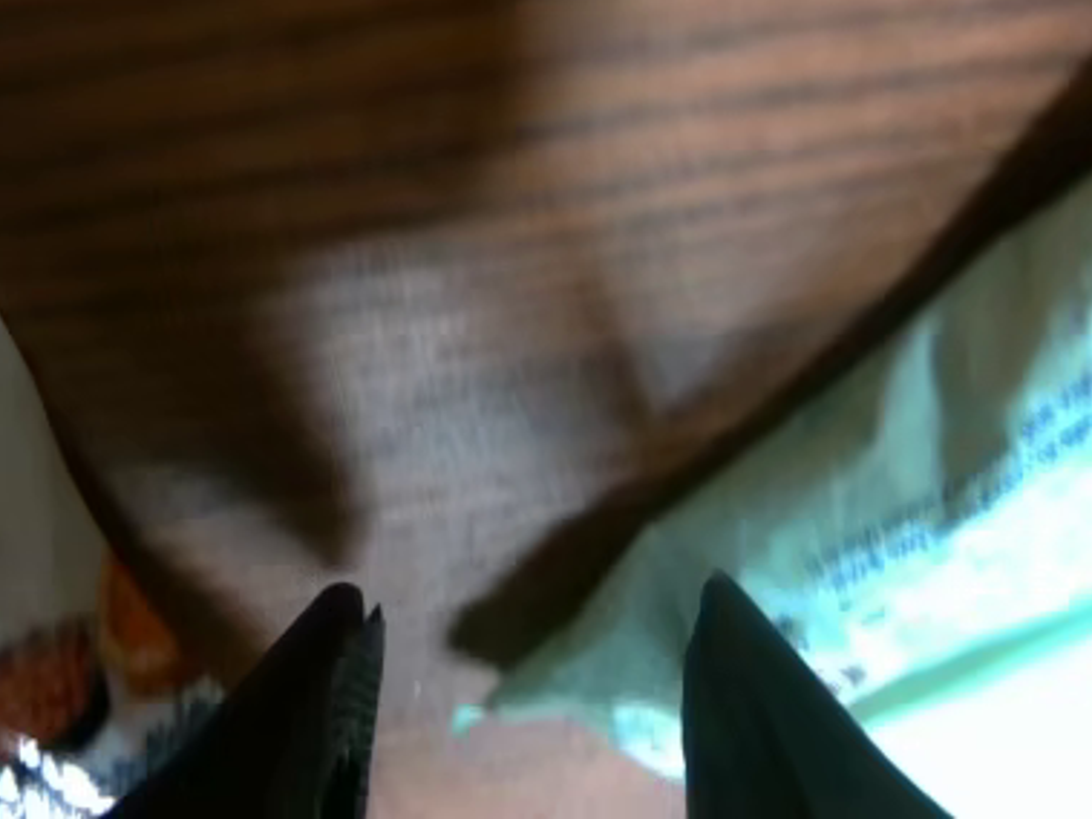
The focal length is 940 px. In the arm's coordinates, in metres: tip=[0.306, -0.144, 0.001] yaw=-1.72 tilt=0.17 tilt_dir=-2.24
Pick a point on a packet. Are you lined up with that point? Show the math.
Packet: at (1050, 534)
Spot straight below the gripper: (497, 553)
Gap right in the image ≈ 0.052 m
Gap up in the image ≈ 0.013 m
Image right, in the arm's axes = (cos(yaw), sin(yaw)) = (cos(-1.72), sin(-1.72)) = (-0.149, -0.989)
Image up, in the arm's axes = (-sin(yaw), cos(yaw)) = (0.989, -0.149)
Move = gap right × image right + gap up × image up = 0.052 × (-0.149, -0.989) + 0.013 × (0.989, -0.149) = (0.005, -0.053) m
Goal = tip + move = (0.306, -0.144) + (0.005, -0.053) = (0.311, -0.197) m
Distance to move = √(0.005² + (-0.053)²) = 0.053 m
Lined up (within 0.02 m)? 0.053 ≥ 0.02, so no
